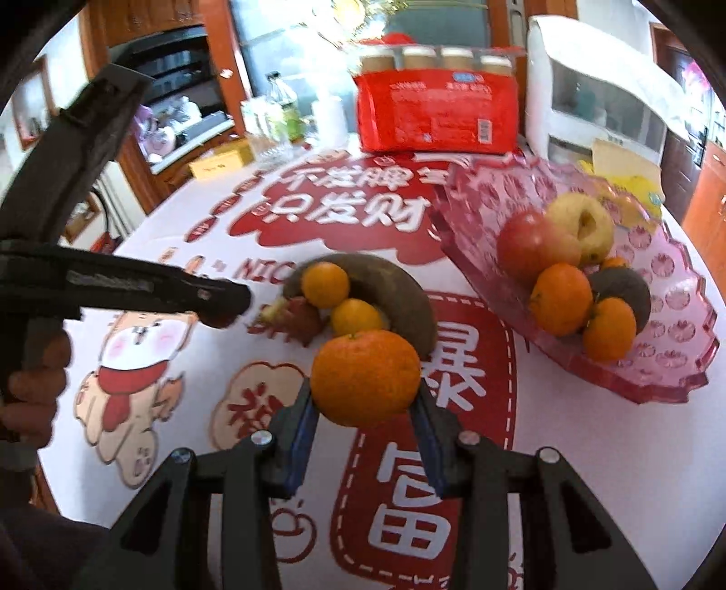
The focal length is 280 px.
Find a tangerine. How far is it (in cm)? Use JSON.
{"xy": [364, 376], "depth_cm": 9.7}
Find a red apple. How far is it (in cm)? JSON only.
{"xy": [530, 242], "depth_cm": 16.3}
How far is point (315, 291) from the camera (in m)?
0.186
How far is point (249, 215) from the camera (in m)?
0.356
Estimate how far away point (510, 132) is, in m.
0.352
